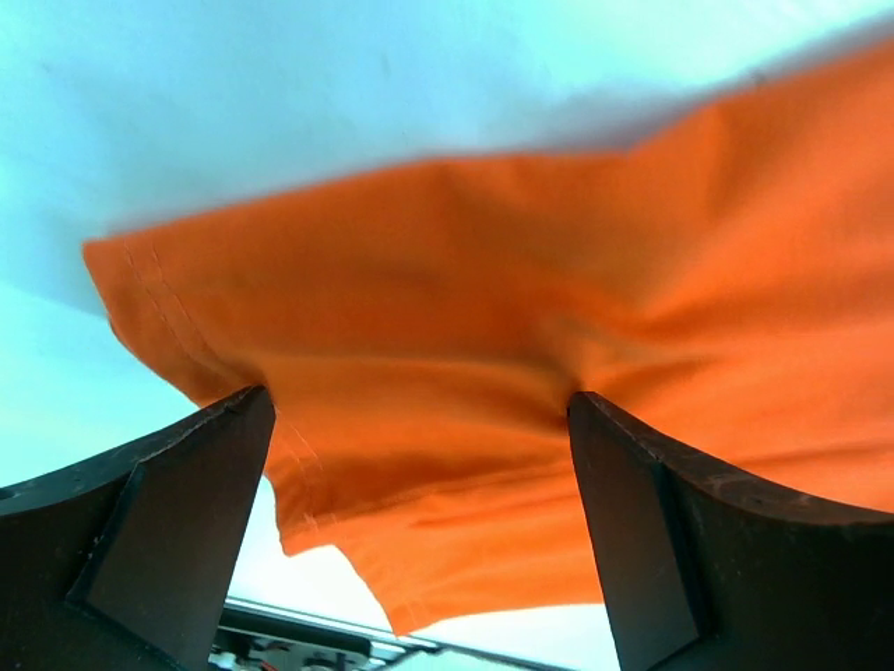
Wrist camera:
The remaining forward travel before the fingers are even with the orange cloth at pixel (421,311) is 0.2 inches.
